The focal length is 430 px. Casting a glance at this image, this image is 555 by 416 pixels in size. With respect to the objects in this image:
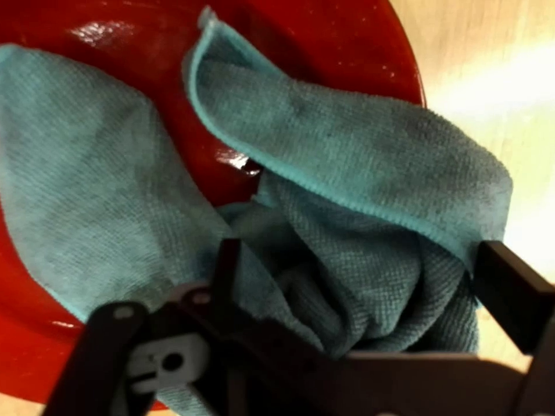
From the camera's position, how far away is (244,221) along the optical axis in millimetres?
197

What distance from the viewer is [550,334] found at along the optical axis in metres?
0.093

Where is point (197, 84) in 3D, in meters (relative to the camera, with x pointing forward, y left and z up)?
(0.164, 0.031, 0.047)

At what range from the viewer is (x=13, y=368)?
9.10 inches

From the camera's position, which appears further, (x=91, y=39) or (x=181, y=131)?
(x=181, y=131)

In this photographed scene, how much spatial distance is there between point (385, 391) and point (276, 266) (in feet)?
0.393

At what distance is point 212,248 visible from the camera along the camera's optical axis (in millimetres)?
171

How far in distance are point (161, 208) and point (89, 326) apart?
7.2 cm

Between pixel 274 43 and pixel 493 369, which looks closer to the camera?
pixel 493 369

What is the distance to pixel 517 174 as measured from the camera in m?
0.238

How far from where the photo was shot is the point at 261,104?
164 millimetres

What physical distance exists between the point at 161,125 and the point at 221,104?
0.027 m

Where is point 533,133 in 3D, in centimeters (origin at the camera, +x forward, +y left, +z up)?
(22.7, -13.7, 4.0)

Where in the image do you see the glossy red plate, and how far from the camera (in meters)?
(25, 341), 0.227 meters

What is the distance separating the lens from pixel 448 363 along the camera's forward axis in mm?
93

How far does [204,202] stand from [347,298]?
7.3 cm

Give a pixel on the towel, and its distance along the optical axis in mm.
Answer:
[95, 172], 163 mm

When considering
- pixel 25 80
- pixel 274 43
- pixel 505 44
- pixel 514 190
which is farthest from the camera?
pixel 514 190

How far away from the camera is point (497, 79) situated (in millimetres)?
208
